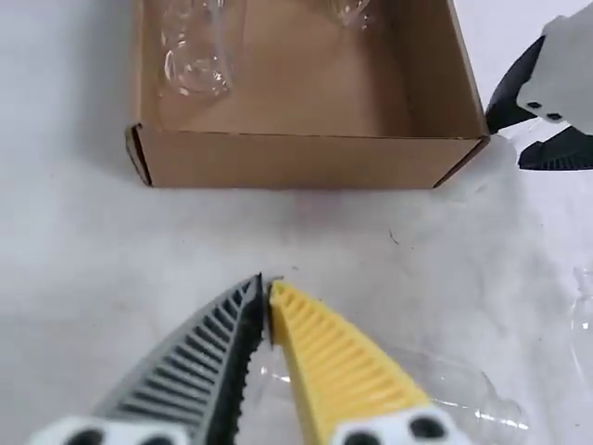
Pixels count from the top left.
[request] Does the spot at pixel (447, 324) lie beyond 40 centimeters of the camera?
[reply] no
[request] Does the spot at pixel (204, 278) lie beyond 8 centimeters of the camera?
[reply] yes
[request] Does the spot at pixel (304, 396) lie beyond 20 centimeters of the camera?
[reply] no
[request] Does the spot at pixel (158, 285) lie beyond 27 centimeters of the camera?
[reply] no
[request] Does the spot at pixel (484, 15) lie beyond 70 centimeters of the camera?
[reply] no
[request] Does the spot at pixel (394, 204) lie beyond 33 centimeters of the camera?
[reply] no
